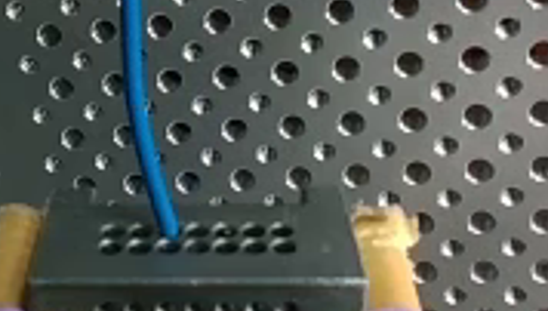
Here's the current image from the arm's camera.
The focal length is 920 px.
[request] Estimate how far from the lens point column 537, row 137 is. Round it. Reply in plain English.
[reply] Approximately 0.31 m.
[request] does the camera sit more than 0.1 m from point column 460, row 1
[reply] yes
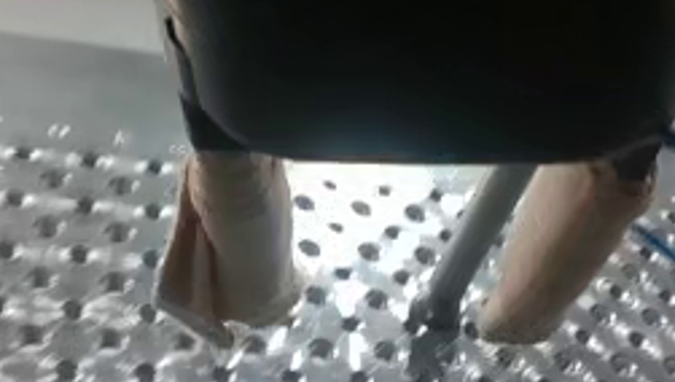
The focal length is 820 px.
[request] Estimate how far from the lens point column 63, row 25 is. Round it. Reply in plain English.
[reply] Approximately 0.31 m.
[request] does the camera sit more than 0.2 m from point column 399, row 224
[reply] yes
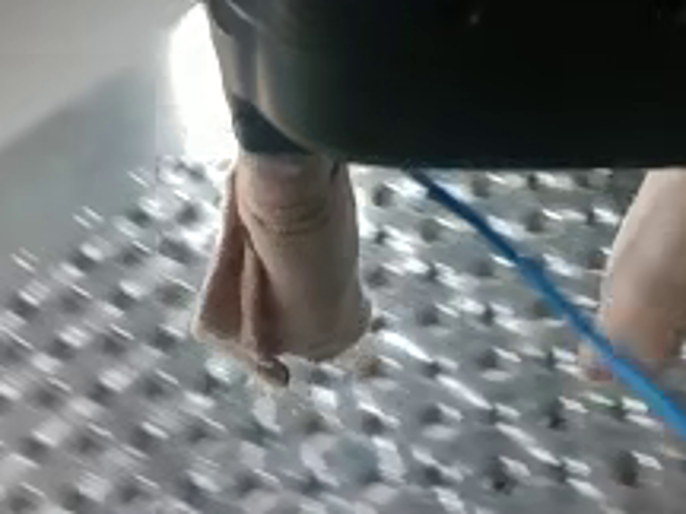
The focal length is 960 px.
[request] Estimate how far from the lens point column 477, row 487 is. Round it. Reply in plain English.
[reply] Approximately 0.21 m.
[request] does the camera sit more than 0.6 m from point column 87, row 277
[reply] no
